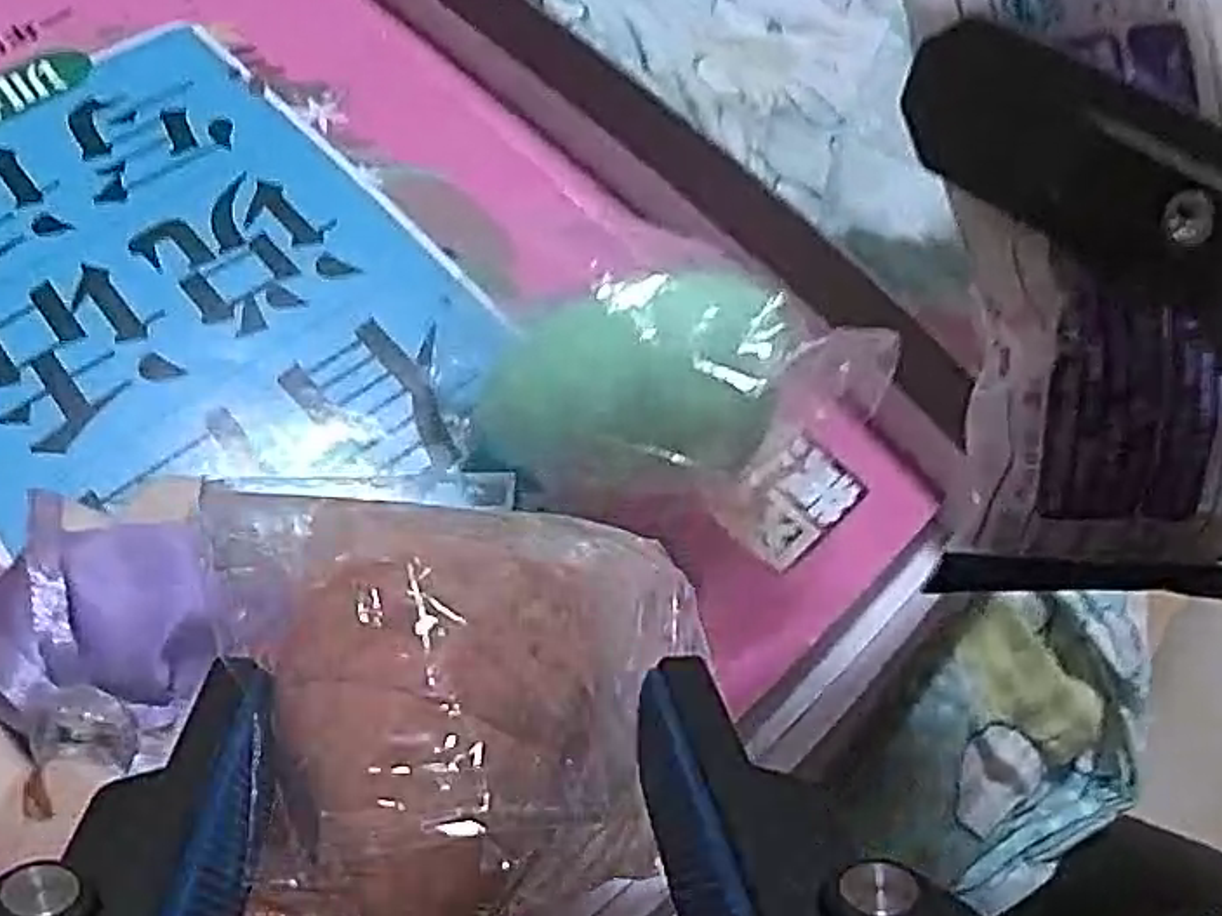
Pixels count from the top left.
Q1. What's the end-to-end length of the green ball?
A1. It's 5.3cm long.

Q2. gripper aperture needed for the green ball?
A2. Looks like 3.5cm.

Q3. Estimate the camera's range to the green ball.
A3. 17.4cm or so.

